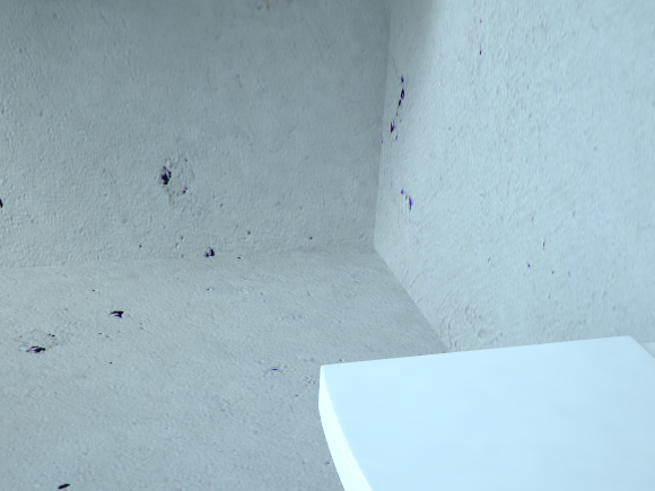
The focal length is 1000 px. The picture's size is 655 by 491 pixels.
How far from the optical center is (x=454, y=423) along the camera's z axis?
90 centimetres

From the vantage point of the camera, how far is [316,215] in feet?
7.17

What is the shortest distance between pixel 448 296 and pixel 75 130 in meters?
0.79

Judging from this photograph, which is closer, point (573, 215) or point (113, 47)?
point (573, 215)

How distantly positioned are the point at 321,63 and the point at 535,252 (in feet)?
2.50

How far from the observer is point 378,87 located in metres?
2.10

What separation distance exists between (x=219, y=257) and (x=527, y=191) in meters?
0.86

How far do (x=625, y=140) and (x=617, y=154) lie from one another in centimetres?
2

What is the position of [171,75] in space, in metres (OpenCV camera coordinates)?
(-0.30, -0.33, 1.98)

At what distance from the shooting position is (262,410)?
163 centimetres

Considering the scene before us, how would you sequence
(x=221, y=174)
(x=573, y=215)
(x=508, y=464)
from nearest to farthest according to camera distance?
(x=508, y=464)
(x=573, y=215)
(x=221, y=174)

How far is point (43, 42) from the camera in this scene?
1.90 metres

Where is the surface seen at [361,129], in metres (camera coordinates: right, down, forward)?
(0.07, -0.25, 2.13)

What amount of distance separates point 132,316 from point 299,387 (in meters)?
0.39

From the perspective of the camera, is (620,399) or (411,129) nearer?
(620,399)

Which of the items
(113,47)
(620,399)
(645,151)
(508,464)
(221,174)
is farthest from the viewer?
(221,174)

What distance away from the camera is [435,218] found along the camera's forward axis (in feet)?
6.13

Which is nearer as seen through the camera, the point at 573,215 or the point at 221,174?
the point at 573,215

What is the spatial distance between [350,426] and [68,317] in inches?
43.7

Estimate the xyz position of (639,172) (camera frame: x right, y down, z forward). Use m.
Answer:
(0.38, -0.09, 1.19)

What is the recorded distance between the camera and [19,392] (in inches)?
64.7

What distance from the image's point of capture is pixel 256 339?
6.04 ft

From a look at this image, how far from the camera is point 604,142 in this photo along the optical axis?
127 cm
